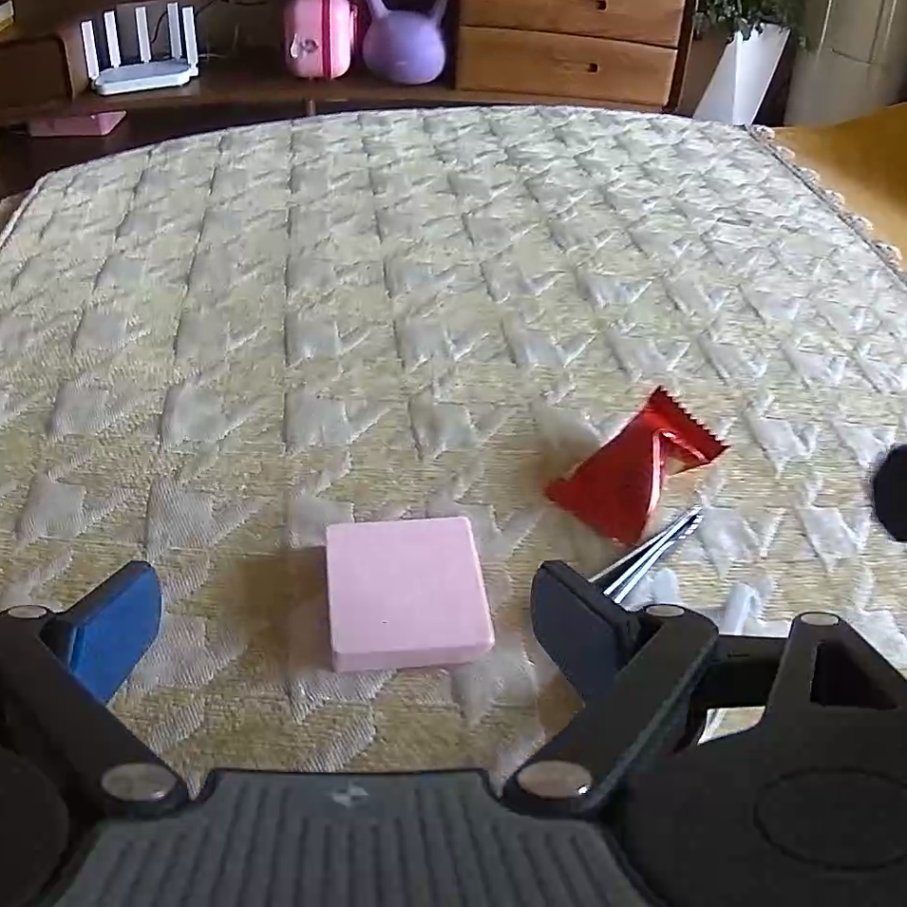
Please identify which of the purple kettlebell @ <404, 46> and the pink block @ <404, 581> is nearest the camera. Going with the pink block.
What width must the gripper clear to close on the pink block @ <404, 581>? roughly 0.04 m
In this picture, how far from the camera is the wooden sideboard @ <557, 24>? The wooden sideboard @ <557, 24> sits about 1.30 m away.
